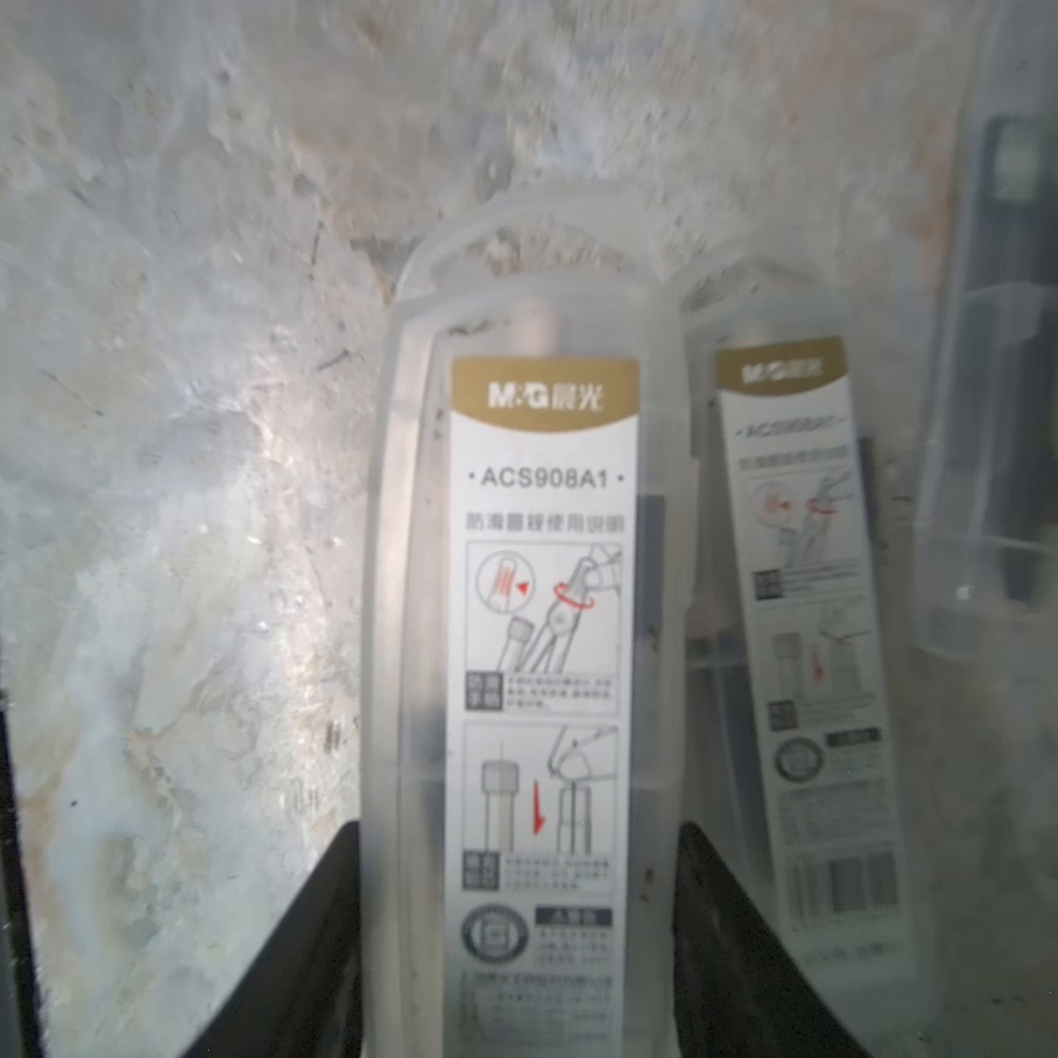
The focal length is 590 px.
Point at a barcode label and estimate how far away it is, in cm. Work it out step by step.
Pixel: (832, 887)
Edge pixels: (789, 895), (896, 879)
Size in pixels = √((896 - 789)² + (895 - 879)²) = 108 px
True size ≈ 2.0 cm
Depth = focal length · true size / size in pixels = 590 · 2.0 / 108 = 10.9 cm
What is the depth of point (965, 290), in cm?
12.5
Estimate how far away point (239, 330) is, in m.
0.125
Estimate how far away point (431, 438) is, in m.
0.080
